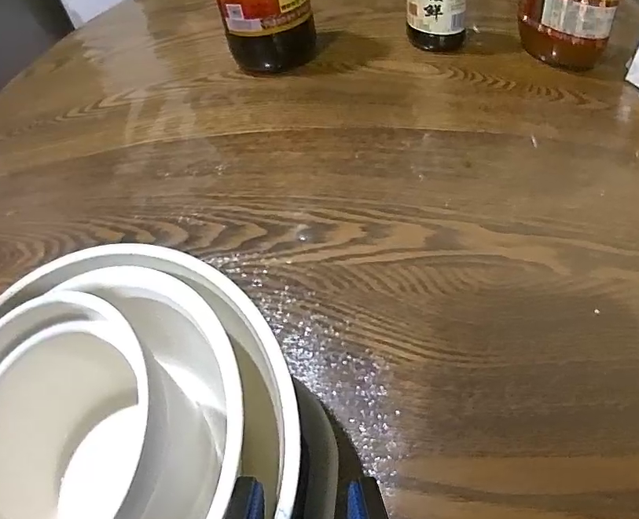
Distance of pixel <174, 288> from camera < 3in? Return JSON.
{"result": false}

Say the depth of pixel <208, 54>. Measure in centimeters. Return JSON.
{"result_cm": 37.6}

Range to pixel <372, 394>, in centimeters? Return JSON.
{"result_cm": 19.3}

